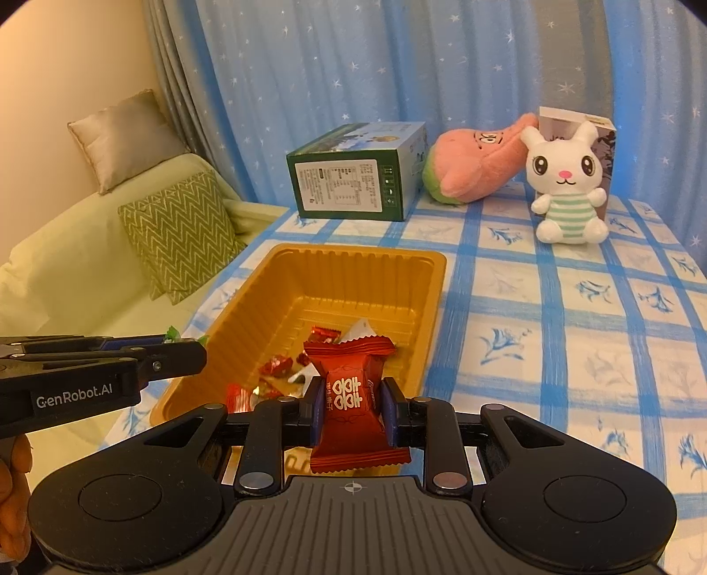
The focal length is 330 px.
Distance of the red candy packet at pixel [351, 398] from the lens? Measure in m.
0.125m.

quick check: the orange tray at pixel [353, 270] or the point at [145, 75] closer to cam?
The orange tray at pixel [353, 270].

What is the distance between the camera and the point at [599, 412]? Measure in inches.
9.4in.

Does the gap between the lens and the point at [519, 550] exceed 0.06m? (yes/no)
No.

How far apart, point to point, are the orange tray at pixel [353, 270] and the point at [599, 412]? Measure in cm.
31.5cm.

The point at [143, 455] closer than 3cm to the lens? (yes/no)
No.

